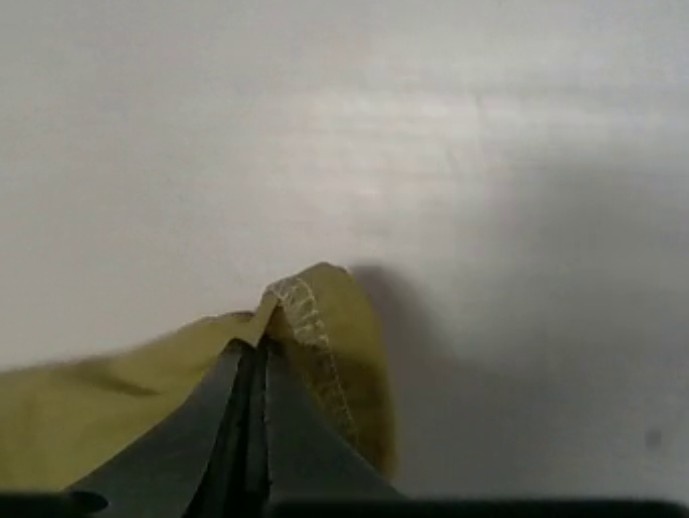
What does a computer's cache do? A cache keeps frequently used data close at hand so the computer can get to it faster.
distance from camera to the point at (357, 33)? 7.0 inches
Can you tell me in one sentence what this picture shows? A dark gripper is pinching the stitched edge of a mustard-yellow piece of fabric above a plain, pale surface.
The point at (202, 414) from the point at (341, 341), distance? 2.3 inches
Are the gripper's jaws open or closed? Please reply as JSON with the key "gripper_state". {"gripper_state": "closed"}
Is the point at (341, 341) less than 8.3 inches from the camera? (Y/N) Y
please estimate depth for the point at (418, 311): 7.0 inches
